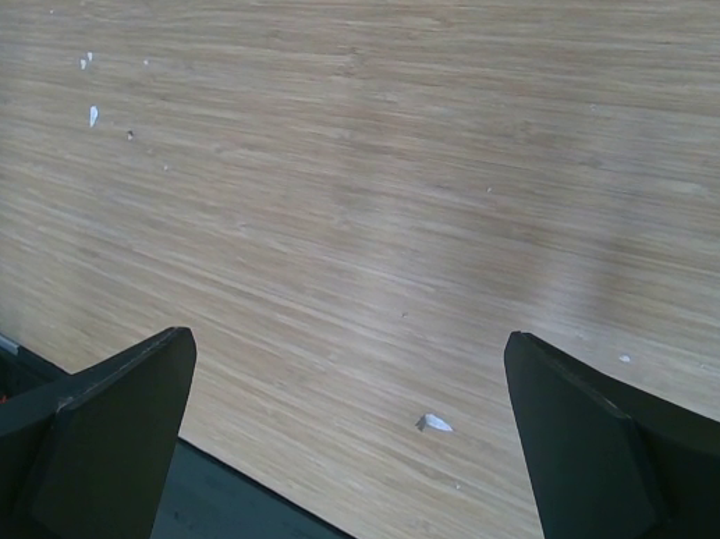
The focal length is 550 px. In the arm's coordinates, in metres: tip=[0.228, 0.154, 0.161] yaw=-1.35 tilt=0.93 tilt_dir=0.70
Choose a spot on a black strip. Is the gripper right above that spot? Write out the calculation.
Black strip: at (256, 538)
Where the gripper would land: (503, 289)
Error right in the picture ≈ -0.167 m
Error up in the picture ≈ -0.185 m
Picture right, in the arm's axes = (cos(yaw), sin(yaw)) = (cos(-1.35), sin(-1.35)) = (0.219, -0.976)
Picture up, in the arm's axes = (-sin(yaw), cos(yaw)) = (0.976, 0.219)
Move = error right × picture right + error up × picture up = -0.167 × (0.219, -0.976) + (-0.185) × (0.976, 0.219) = (-0.217, 0.122) m
New position = tip + move = (0.228, 0.154) + (-0.217, 0.122) = (0.011, 0.276) m
Length of the move = √((-0.217)² + 0.122²) = 0.249 m
Lined up (within 0.02 m)? 0.249 ≥ 0.02, so no
